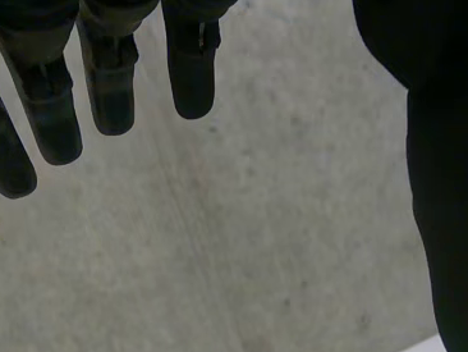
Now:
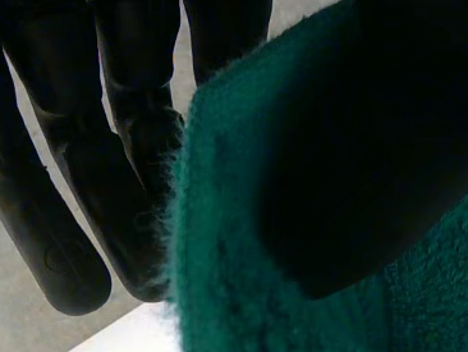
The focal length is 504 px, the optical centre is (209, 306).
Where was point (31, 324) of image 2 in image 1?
out of view
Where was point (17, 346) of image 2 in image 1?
out of view
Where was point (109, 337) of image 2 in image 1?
out of view
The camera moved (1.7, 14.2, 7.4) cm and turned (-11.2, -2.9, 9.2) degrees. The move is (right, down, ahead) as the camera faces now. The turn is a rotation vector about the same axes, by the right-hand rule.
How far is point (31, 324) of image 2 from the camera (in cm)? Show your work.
Match in image 1: out of view, so can't triangulate
Estimated depth ~ 66.1 cm
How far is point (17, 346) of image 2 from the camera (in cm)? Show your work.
Match in image 1: out of view, so can't triangulate
Estimated depth ~ 66.3 cm
